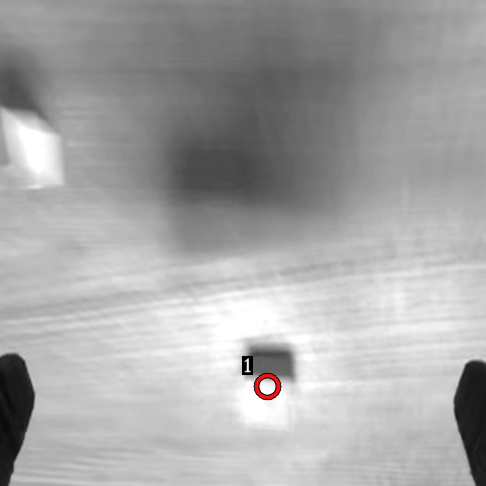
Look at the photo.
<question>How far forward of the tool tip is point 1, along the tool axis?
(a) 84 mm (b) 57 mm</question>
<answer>a</answer>
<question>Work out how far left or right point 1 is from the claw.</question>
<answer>11 mm to the right.</answer>
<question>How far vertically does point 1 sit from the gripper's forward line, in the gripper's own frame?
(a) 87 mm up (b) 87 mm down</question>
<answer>b</answer>
